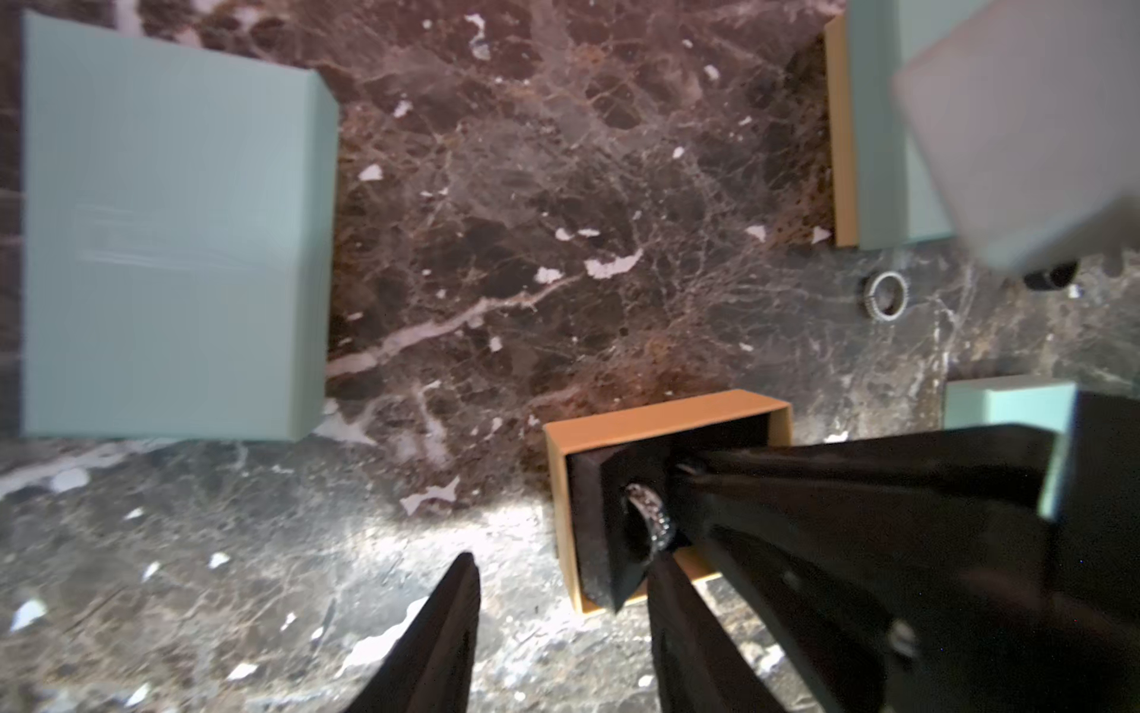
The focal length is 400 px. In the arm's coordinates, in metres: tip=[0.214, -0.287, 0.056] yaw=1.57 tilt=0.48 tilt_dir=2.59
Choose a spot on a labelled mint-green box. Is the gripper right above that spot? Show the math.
Labelled mint-green box: pixel (180, 144)
Going straight down, the gripper lands at: (527, 495)
Error right in the picture ≈ -0.078 m
Error up in the picture ≈ 0.092 m
Picture right, in the arm's axes = (cos(yaw), sin(yaw)) = (cos(1.57), sin(1.57)) = (0.001, 1.000)
Picture up, in the arm's axes = (-sin(yaw), cos(yaw)) = (-1.000, 0.001)
Move = error right × picture right + error up × picture up = -0.078 × (0.001, 1.000) + 0.092 × (-1.000, 0.001) = (-0.092, -0.078) m
Target = tip + move = (0.214, -0.287) + (-0.092, -0.078) = (0.122, -0.365) m
Length of the move = √((-0.092)² + (-0.078)²) = 0.121 m
Lined up (within 0.02 m)? 0.121 ≥ 0.02, so no
